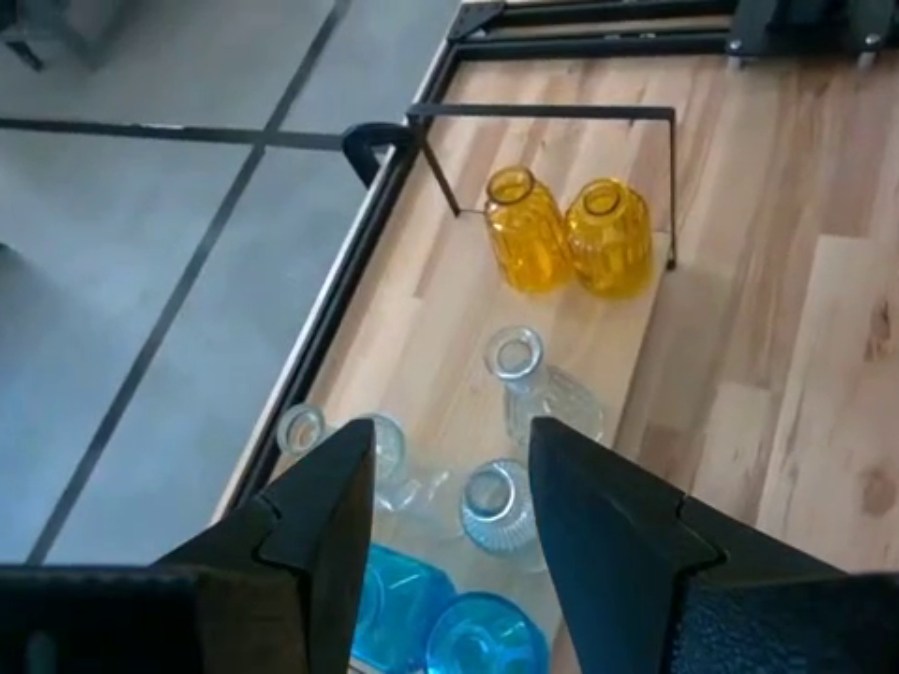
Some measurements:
> If this photo were printed on thin paper, held up to a light and viewed from the back, on which side would the yellow vase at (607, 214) be: left or right?
left
> A point further along the ray from the blue bottle at (407, 596) past the yellow vase lies on which side of the yellow vase, right or left?
right
> Sweeping a ruler's edge bottom-to-top across the picture, which object does it meet first, the blue bottle at (407, 596) or the yellow vase?
the blue bottle
